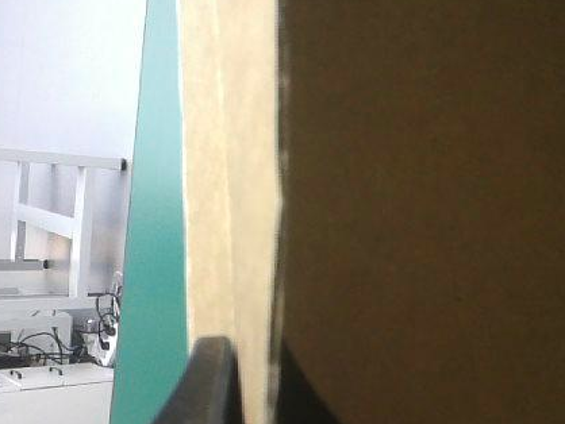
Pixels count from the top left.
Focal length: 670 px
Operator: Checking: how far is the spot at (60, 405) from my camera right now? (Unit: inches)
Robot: 83.5 inches.
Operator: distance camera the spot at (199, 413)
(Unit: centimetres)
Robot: 8.8 centimetres.
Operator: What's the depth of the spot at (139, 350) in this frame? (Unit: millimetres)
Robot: 526 millimetres.
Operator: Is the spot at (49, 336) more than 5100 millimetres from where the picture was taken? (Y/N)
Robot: N.
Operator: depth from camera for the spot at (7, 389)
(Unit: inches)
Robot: 79.4 inches.
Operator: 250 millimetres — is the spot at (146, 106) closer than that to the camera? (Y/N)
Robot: N.
